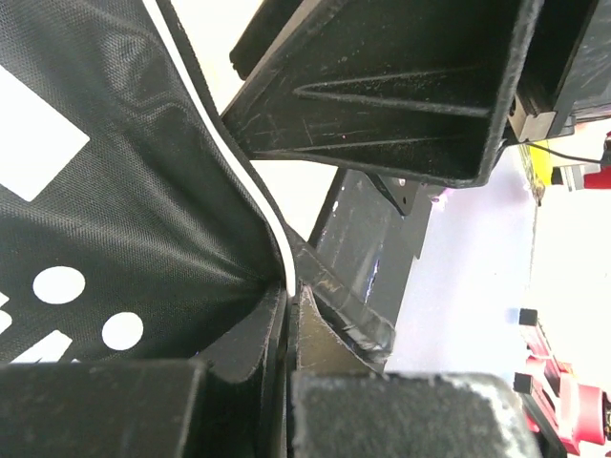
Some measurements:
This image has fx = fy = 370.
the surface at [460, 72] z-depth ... 0.088 m.
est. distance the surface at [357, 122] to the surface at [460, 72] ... 0.029 m.
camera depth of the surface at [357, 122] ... 0.105 m.
